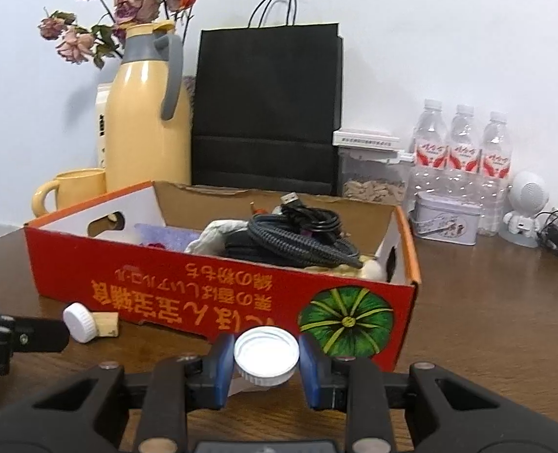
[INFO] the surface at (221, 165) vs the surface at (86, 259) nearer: surface at (86, 259)
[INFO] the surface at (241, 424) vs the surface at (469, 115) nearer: surface at (241, 424)
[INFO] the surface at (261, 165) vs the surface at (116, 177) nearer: surface at (116, 177)
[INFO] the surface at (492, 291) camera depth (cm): 36.4
